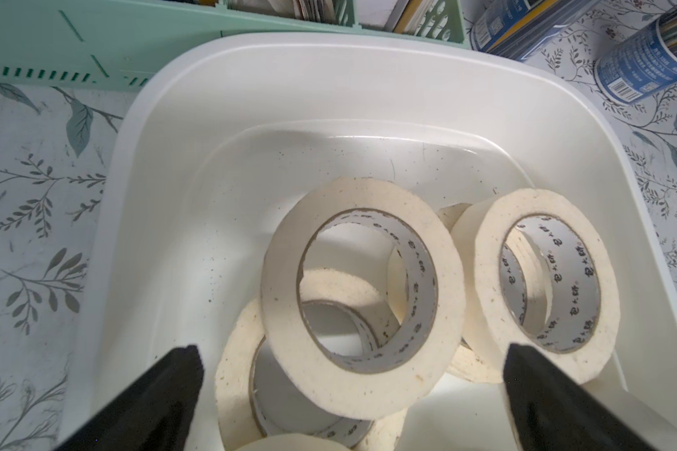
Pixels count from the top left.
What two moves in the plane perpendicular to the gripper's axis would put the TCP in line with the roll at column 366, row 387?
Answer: right: 0.009 metres and down: 0.070 metres
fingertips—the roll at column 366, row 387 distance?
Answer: approx. 0.080 metres
